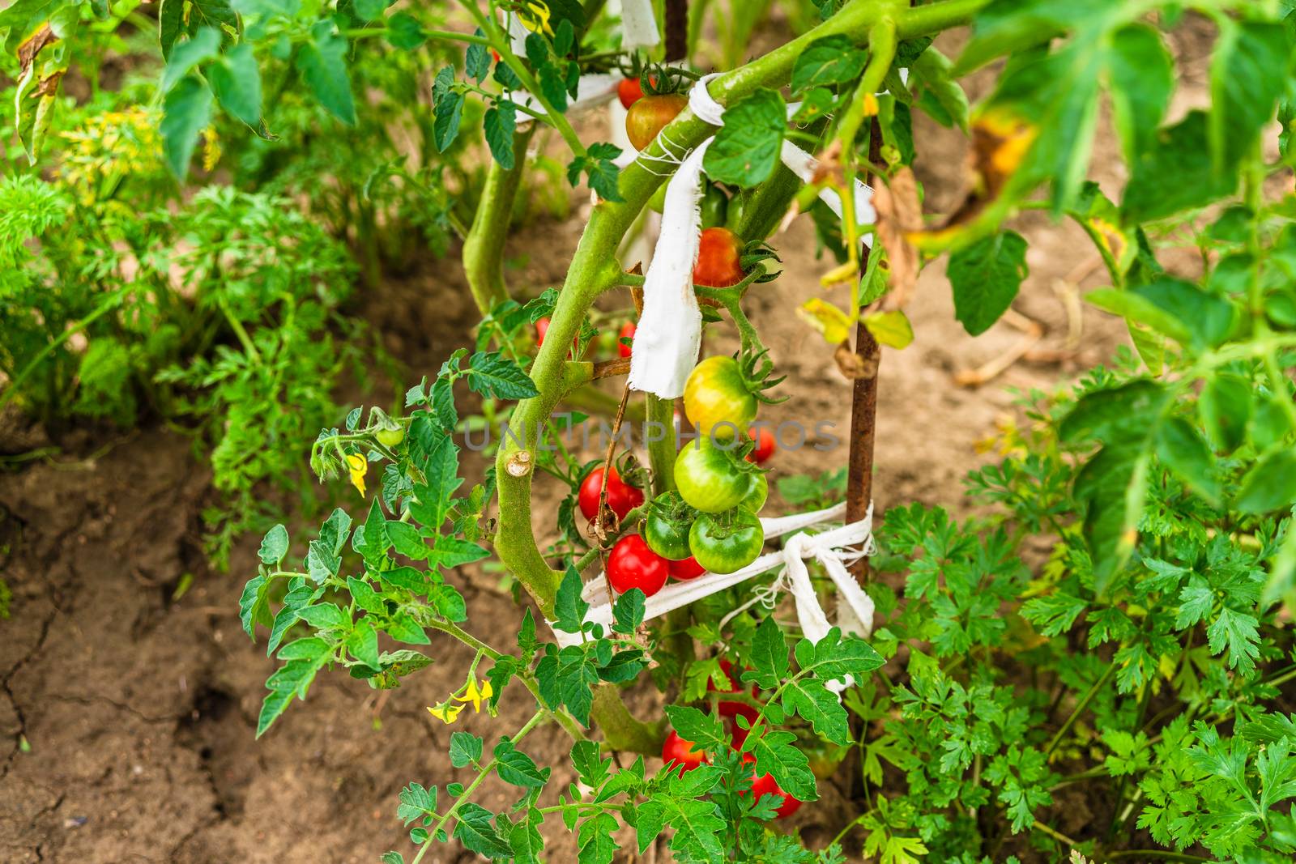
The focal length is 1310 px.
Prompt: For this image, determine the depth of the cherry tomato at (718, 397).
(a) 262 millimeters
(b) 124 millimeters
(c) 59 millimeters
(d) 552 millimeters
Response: (d) 552 millimeters

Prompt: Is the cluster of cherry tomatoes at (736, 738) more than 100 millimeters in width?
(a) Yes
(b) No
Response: (b) No

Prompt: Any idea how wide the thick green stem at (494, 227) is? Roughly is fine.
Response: 22 millimeters

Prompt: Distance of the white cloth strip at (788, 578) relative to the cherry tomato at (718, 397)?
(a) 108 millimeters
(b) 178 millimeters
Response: (b) 178 millimeters

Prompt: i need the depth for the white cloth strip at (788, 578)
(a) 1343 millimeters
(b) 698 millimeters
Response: (b) 698 millimeters

